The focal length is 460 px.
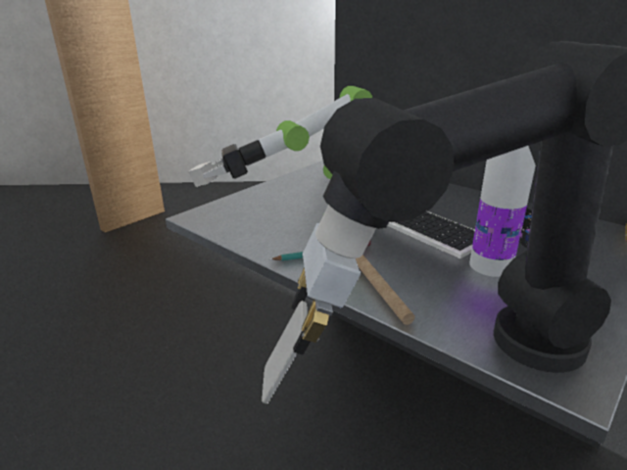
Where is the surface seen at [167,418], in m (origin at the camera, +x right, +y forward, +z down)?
(-0.496, 1.557, 0.622)

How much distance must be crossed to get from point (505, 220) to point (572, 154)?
334 mm

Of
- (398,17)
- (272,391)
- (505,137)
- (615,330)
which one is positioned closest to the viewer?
(505,137)

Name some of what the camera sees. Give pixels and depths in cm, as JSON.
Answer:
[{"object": "block", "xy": [199, 172], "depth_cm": 95.4}, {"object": "bottle", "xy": [502, 211], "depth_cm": 89.6}, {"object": "phone", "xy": [283, 353], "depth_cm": 61.3}]

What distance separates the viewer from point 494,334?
0.782 metres

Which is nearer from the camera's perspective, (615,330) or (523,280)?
(523,280)

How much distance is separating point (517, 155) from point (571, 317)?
32.6cm

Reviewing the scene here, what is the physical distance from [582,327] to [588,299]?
2.10 inches

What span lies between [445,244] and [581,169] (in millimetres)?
487

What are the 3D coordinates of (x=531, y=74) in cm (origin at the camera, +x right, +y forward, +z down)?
(25.5, 53.7, -18.7)

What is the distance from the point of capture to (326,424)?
1529mm

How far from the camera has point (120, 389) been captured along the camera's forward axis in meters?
1.677

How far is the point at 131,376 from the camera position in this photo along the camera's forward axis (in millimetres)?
1734

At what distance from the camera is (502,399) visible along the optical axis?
161.3cm

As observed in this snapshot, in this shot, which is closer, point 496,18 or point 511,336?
point 511,336

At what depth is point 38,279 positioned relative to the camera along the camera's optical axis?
2350 mm

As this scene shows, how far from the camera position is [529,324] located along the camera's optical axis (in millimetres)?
729

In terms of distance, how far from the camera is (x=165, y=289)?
225.9cm
